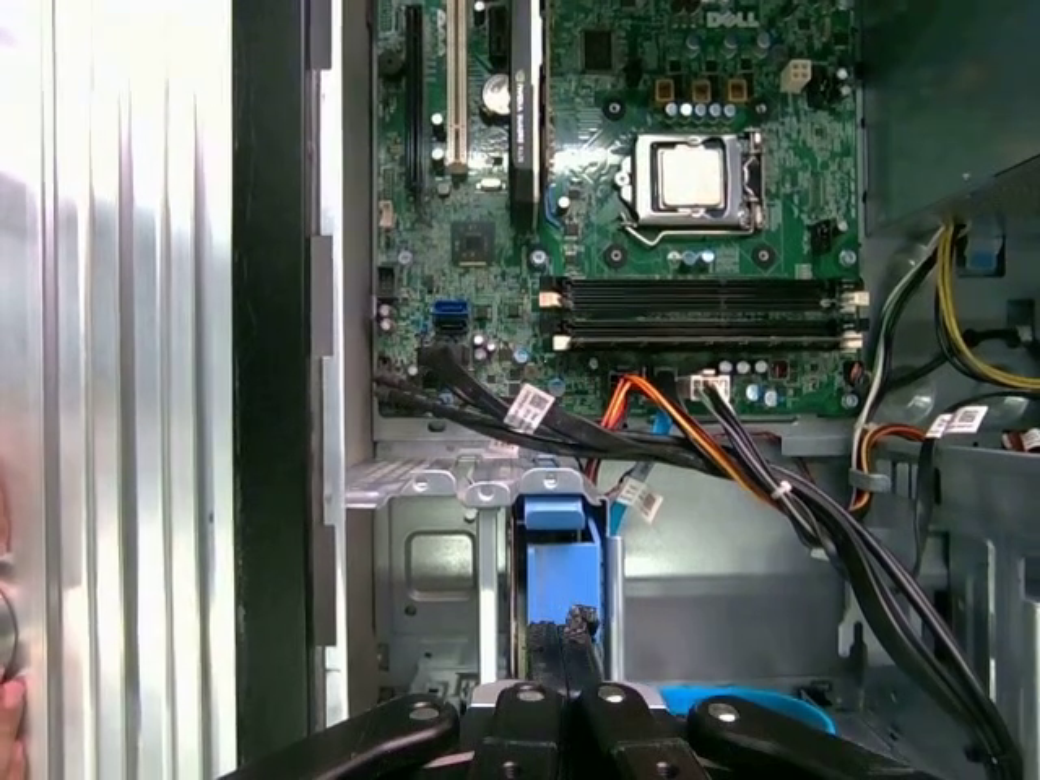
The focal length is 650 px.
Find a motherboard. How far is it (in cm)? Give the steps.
Position in the image: (619, 190)
Endpoints: (376, 208), (857, 208)
Size in the image = 857 - 376 = 481 px
Real size ~ 24.3 cm
Distance = focal length * real size / size in the image = 650 * 24.3 / 481 = 32.8 cm
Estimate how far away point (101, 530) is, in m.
0.335
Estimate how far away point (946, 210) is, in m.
0.290
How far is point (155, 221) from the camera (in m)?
0.336
